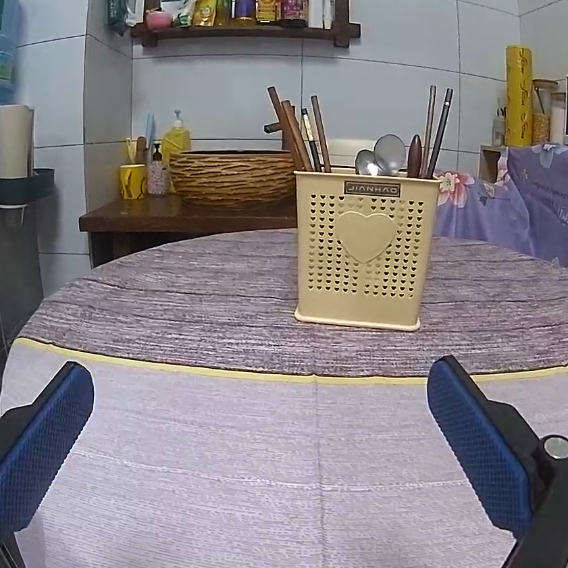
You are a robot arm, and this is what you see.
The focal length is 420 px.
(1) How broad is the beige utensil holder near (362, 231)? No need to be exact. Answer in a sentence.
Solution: I'd estimate 13 centimeters.
